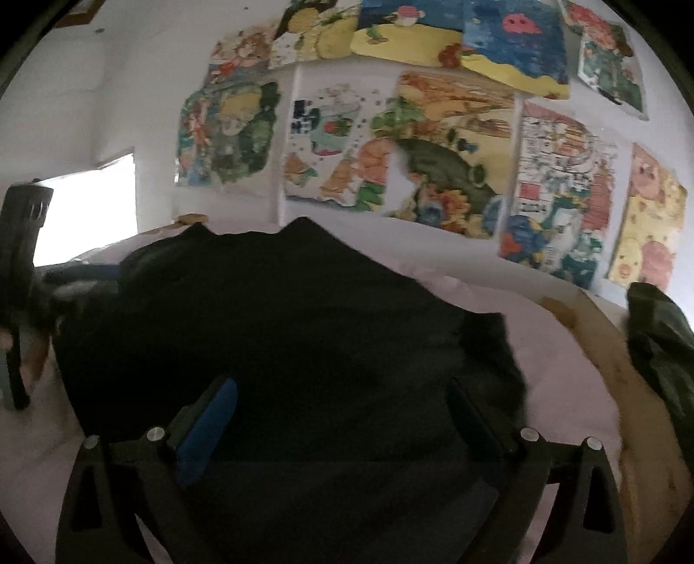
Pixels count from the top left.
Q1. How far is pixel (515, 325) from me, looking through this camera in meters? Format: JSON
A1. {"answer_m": 0.345}

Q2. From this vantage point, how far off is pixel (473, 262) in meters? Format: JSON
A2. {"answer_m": 0.534}

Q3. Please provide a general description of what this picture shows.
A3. A black garment lies spread across a pale pink bed in front of gripper jaws, with colourful illustrated pictures displayed on the white wall behind it.

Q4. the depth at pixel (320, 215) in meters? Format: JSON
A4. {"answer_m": 0.638}

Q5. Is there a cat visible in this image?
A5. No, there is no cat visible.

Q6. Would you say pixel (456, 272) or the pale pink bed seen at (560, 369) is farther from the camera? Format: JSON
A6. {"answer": "pixel (456, 272)"}

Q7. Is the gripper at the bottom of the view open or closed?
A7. The gripper is open.

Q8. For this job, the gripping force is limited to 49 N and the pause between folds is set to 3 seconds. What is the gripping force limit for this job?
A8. 49 N

